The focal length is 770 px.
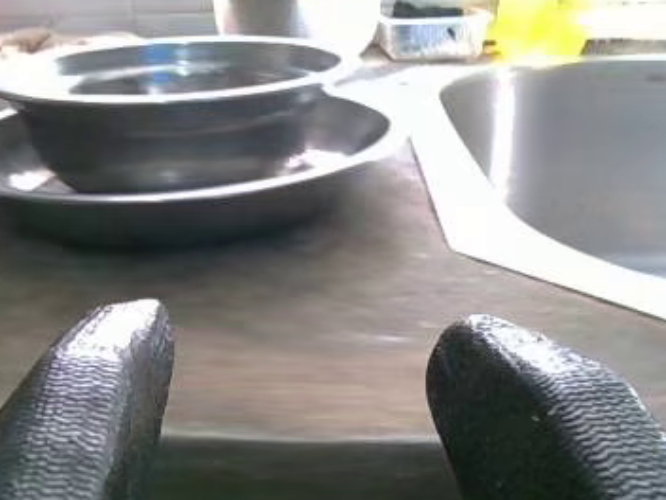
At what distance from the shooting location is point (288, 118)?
0.979 ft

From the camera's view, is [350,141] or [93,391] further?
[350,141]

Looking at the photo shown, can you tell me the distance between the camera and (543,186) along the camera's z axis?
0.641 m

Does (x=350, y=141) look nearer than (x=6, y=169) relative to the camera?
No

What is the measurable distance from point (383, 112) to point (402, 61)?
0.990ft

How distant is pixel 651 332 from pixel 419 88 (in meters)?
0.345

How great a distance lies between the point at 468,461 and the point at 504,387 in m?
0.011

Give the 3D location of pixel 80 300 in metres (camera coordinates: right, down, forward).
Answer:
(-0.079, 0.015, 0.234)

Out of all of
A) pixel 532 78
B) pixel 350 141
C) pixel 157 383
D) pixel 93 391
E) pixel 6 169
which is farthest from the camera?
pixel 532 78

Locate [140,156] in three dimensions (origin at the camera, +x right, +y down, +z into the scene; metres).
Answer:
(-0.071, -0.035, 0.278)

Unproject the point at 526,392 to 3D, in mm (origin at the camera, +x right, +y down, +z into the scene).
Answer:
(19, 14, 79)

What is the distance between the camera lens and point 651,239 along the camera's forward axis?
671 millimetres

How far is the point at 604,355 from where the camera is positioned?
0.208 m

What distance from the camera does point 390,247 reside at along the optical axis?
0.903 feet

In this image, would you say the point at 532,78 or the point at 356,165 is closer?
the point at 356,165

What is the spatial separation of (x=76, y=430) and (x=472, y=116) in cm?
53.8

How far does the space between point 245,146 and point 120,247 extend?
60mm

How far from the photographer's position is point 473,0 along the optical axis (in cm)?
68.2

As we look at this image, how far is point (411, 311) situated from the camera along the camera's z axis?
0.231m

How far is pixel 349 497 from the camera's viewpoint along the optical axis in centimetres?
17.7

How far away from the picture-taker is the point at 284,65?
352 millimetres

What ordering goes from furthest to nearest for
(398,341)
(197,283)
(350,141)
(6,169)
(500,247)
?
(350,141), (6,169), (500,247), (197,283), (398,341)

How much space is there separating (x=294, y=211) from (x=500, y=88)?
37.5cm
